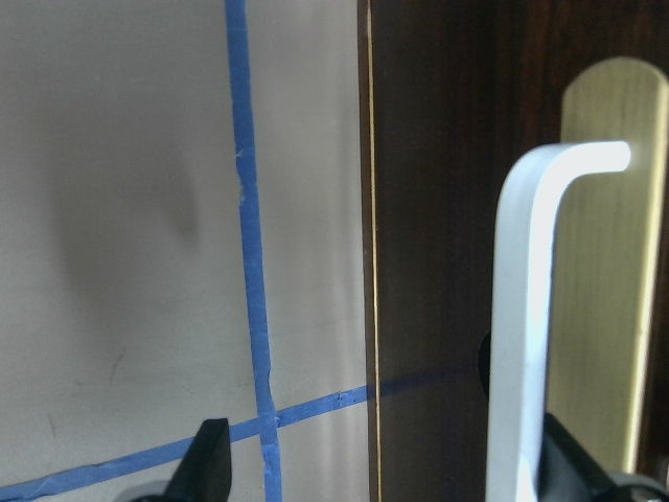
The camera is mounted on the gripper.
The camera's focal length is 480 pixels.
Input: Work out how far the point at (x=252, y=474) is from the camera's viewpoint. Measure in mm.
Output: Approximately 273 millimetres.
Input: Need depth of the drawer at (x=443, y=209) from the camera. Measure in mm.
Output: 204 millimetres from the camera.
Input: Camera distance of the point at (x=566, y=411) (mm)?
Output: I'd estimate 146 millimetres.
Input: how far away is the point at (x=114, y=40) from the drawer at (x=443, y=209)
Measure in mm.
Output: My estimate is 160 millimetres.
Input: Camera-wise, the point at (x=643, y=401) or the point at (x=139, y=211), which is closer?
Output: I'd say the point at (x=643, y=401).
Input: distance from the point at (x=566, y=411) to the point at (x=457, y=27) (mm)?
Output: 140 millimetres or so.
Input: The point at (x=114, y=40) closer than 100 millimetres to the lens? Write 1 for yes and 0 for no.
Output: 0
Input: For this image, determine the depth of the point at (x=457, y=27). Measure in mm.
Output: That's 184 millimetres.
